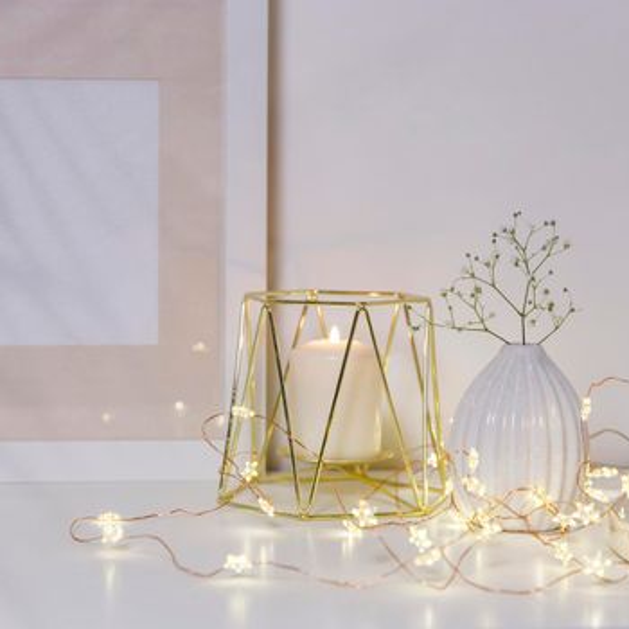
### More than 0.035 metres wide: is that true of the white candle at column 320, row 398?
yes

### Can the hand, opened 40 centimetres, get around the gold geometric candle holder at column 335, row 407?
yes

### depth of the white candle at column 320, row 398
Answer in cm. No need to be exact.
roughly 113 centimetres

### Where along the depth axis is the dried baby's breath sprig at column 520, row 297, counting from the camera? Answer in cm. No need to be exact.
roughly 123 centimetres

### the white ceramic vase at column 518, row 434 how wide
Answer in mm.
roughly 84 millimetres

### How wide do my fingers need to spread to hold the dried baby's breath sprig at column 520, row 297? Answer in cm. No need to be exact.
roughly 9 centimetres

